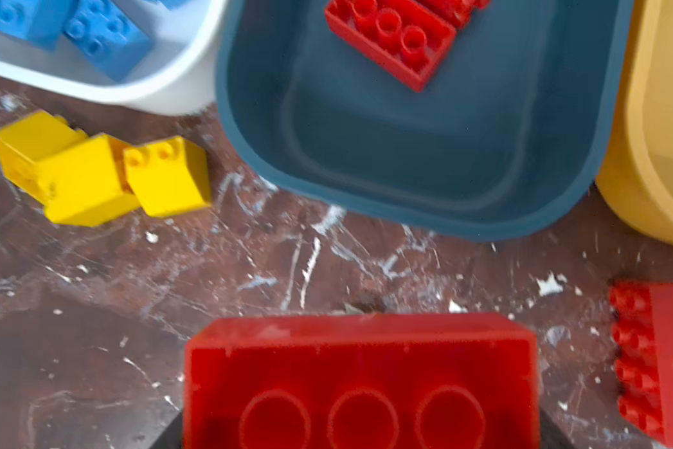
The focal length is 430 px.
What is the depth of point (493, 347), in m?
0.069
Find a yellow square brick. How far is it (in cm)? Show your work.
Position in the image: (40, 136)
Endpoints: (9, 179), (52, 115)
Span in the image = √((52 - 9)² + (179 - 115)²) = 77 px
True span ≈ 4.1 cm
Depth = focal length × true span / span in the image = 430 × 4.1 / 77 = 22.9 cm
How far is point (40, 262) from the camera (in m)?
0.248
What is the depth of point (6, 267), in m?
0.249
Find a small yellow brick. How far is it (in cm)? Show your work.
Position in the image: (168, 174)
Endpoints: (160, 141), (177, 213)
Span in the image = √((177 - 160)² + (213 - 141)²) = 74 px
True span ≈ 3.7 cm
Depth = focal length × true span / span in the image = 430 × 3.7 / 74 = 21.5 cm
